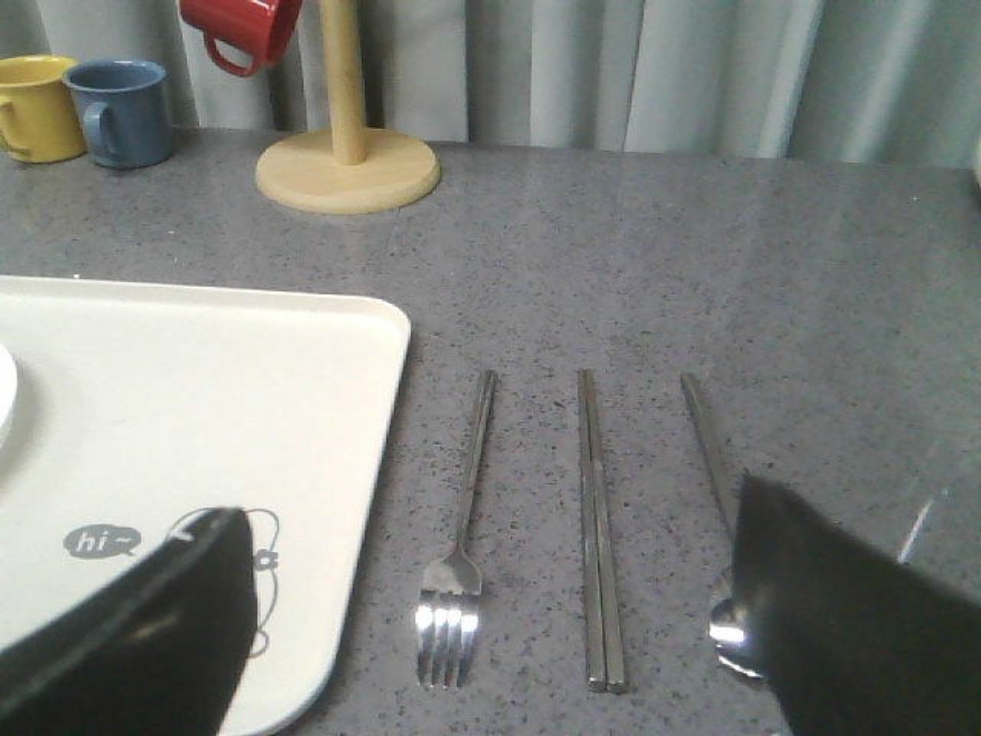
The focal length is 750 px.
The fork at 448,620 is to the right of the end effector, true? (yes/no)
No.
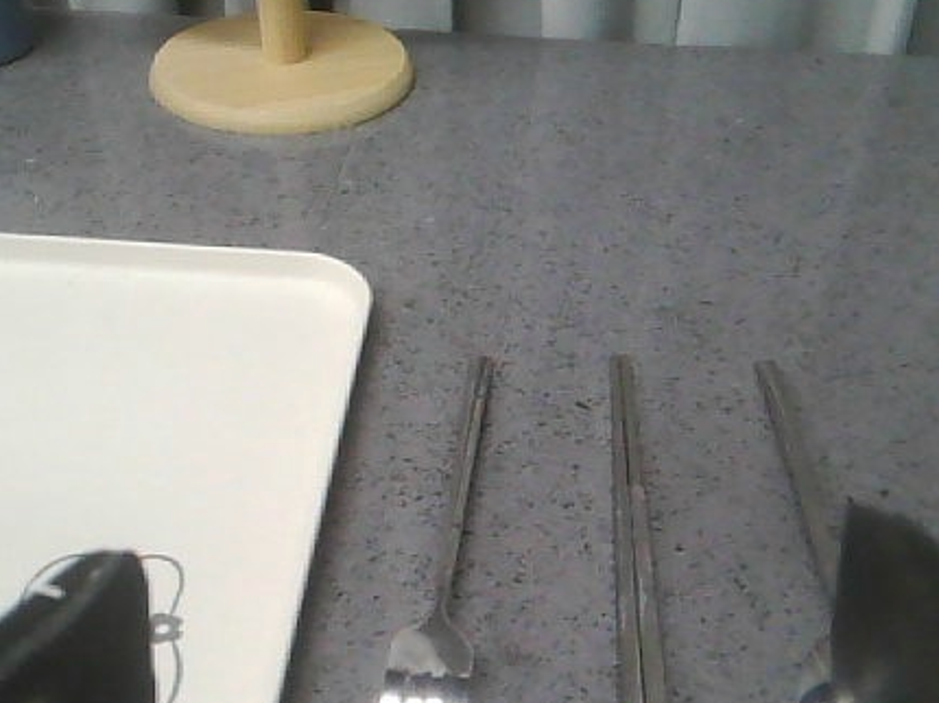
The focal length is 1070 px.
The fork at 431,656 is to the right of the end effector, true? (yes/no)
No.
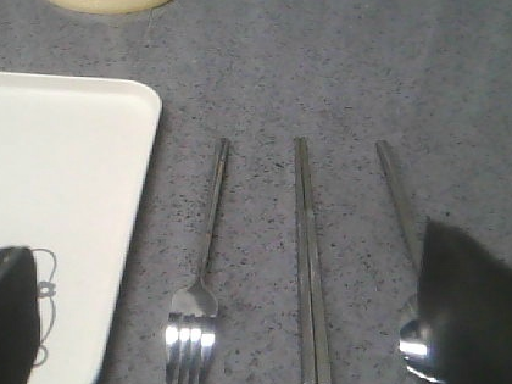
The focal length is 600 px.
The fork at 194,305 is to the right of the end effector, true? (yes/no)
No.
